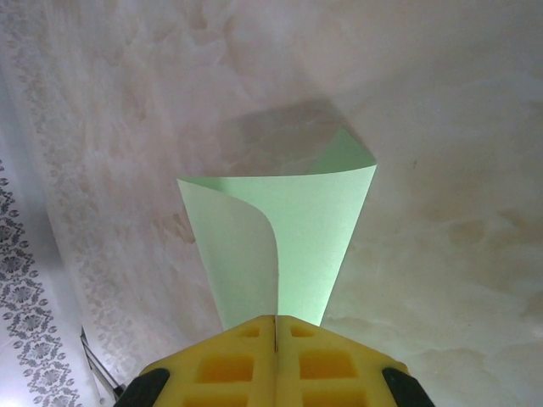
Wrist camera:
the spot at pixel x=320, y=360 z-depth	7.2cm.
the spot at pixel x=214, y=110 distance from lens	15.8cm.
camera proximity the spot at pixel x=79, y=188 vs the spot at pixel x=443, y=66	The spot at pixel x=443, y=66.
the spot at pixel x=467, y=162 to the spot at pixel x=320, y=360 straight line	6.2cm.
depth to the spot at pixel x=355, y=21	9.8cm.
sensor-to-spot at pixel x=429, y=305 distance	10.4cm.
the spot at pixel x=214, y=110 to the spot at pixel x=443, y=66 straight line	10.3cm.
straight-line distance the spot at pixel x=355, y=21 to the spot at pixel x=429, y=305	9.0cm.
